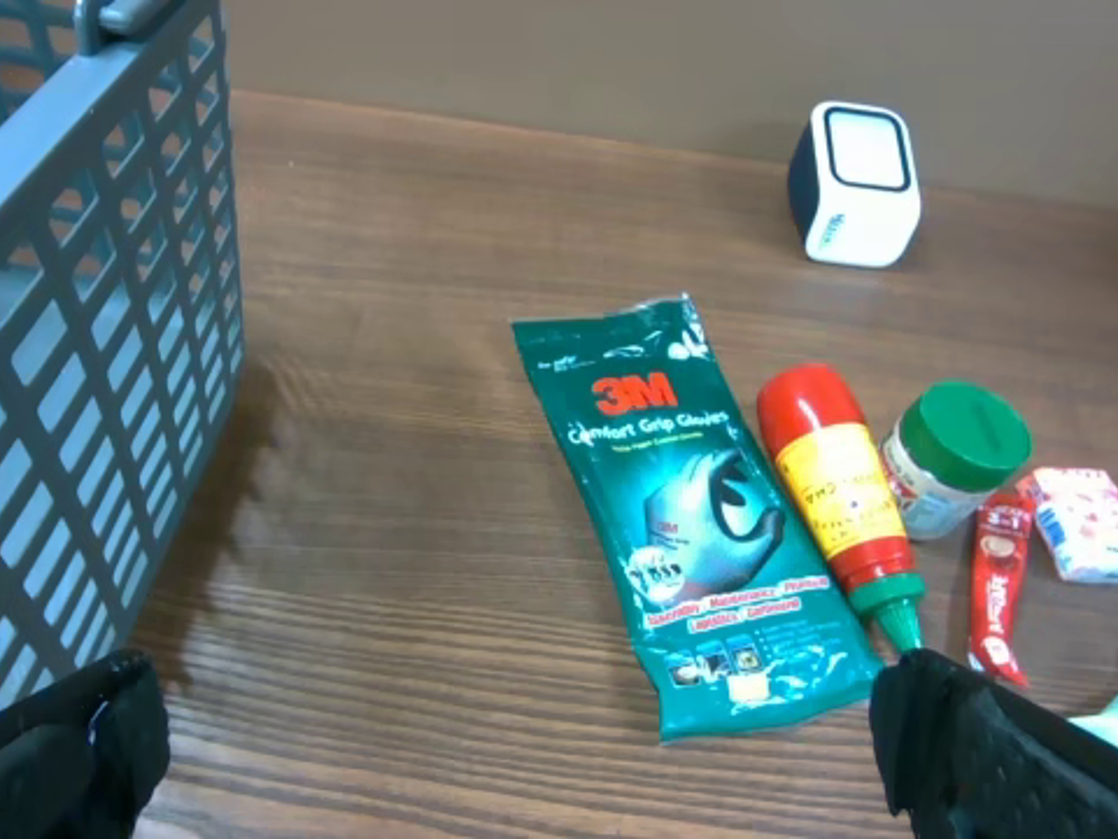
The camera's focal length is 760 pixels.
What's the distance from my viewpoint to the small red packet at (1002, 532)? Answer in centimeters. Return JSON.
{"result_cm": 47.6}
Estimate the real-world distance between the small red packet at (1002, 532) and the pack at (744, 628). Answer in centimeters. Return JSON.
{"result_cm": 20.5}
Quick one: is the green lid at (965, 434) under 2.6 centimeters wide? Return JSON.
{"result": false}
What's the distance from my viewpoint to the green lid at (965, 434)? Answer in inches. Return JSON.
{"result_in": 16.8}
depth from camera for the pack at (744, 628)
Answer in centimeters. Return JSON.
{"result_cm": 39.8}
